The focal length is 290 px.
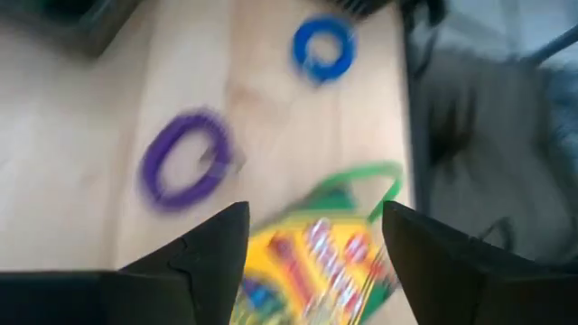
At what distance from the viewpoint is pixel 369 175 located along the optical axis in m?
0.214

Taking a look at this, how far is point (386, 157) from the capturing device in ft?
0.734

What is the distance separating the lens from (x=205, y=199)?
16.5 centimetres

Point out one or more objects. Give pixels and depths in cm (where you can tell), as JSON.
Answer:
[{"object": "blue band", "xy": [322, 50]}, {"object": "green rubber band", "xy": [367, 181]}, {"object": "yellow-green crayon box", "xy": [311, 262], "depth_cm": 15.6}, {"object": "purple band", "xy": [181, 162]}]

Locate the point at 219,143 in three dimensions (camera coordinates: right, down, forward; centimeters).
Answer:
(-4.2, -1.2, 17.2)

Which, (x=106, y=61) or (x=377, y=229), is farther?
(x=377, y=229)

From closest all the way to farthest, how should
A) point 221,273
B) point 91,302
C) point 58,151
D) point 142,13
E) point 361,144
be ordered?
point 91,302
point 221,273
point 58,151
point 142,13
point 361,144

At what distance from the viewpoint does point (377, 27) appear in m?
0.248

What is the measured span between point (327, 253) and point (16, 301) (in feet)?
0.460

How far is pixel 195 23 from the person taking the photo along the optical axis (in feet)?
0.606

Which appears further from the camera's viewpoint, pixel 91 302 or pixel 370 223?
pixel 370 223

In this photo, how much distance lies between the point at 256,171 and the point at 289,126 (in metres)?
0.039

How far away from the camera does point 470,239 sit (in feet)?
0.241

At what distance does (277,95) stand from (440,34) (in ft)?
0.621

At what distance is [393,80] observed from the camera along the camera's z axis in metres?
0.243

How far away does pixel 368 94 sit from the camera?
230mm

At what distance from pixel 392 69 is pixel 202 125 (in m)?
0.166

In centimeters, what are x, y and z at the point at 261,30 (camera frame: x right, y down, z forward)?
(-2.1, -9.4, 20.3)
